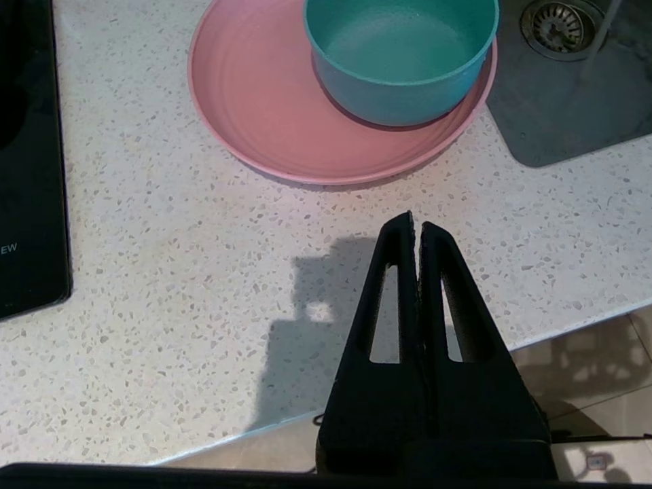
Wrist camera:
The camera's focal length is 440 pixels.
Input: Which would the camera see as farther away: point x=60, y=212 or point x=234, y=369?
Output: point x=60, y=212
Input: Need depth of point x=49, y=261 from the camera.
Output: ~11.3 inches
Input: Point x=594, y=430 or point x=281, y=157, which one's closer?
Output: point x=281, y=157
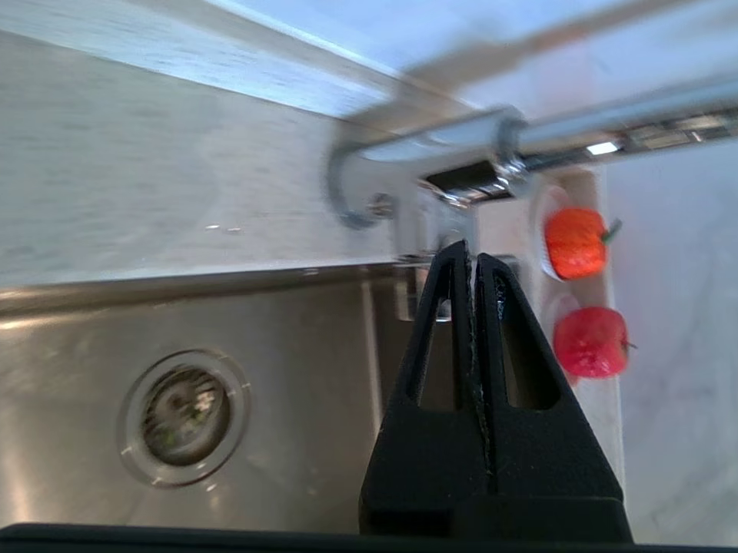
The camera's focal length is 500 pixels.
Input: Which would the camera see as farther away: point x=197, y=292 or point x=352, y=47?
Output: point x=197, y=292
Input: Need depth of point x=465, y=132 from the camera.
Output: ~10.0 inches
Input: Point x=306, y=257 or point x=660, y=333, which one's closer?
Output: point x=306, y=257
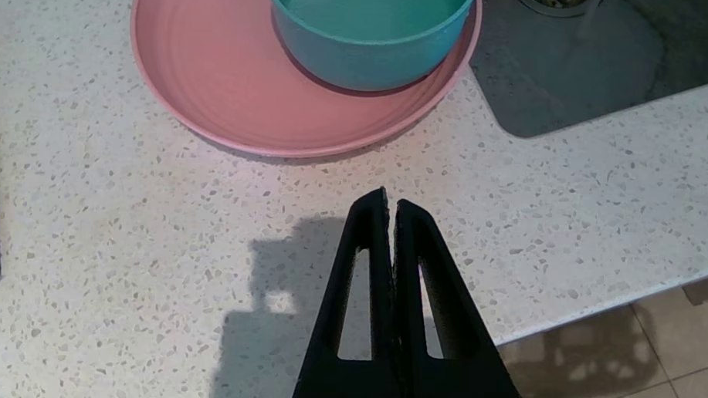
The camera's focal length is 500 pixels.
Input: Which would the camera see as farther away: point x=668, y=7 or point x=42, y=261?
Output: point x=668, y=7
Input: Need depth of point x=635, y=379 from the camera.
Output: ~37.4 inches
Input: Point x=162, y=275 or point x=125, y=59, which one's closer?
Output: point x=162, y=275
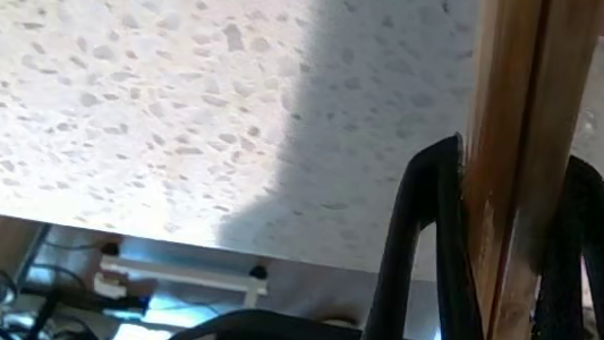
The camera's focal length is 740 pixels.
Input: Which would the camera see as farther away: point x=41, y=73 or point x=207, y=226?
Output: point x=207, y=226
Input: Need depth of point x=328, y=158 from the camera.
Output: ~6.7 inches
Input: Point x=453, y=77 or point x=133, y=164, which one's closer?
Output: point x=453, y=77
